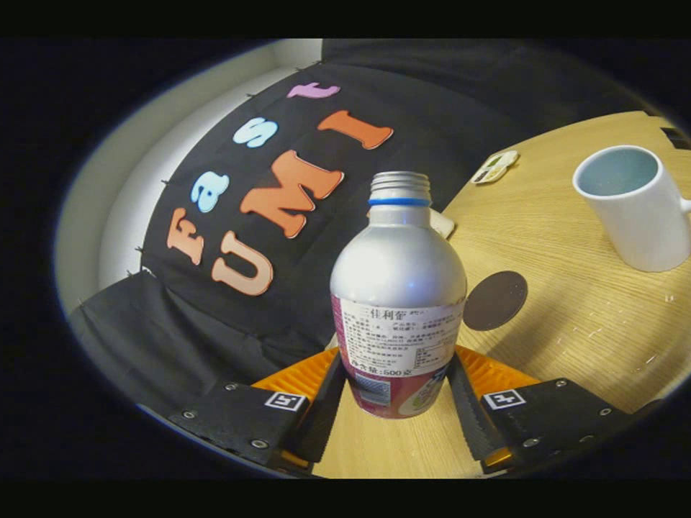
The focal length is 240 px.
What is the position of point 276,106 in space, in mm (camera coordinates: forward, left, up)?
(746, 326, 714)

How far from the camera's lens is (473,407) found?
0.06 meters

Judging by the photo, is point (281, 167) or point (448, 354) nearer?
point (448, 354)

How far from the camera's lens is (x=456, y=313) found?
0.09 meters

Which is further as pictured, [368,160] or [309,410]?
[368,160]

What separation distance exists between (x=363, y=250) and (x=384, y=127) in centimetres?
82.6

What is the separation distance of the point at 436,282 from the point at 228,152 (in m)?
1.03

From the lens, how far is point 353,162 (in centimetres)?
75.3

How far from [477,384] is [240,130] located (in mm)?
1110

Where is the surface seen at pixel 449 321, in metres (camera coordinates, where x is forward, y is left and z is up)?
(0.093, -0.045, -0.032)

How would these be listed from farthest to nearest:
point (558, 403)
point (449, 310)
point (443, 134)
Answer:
point (443, 134) → point (449, 310) → point (558, 403)

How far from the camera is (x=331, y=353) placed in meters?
0.13

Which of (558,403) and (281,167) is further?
(281,167)

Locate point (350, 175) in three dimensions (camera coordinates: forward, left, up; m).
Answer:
(0.762, -0.009, 0.328)

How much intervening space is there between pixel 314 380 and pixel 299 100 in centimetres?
104.0

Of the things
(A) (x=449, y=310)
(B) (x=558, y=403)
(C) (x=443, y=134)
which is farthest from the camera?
(C) (x=443, y=134)

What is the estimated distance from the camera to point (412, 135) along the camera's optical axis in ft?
2.31

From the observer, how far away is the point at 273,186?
31.44 inches

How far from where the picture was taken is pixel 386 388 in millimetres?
102

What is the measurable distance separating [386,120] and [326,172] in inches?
12.29

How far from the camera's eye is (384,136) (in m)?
0.72

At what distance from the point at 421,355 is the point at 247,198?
887 mm

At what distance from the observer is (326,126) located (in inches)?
29.13
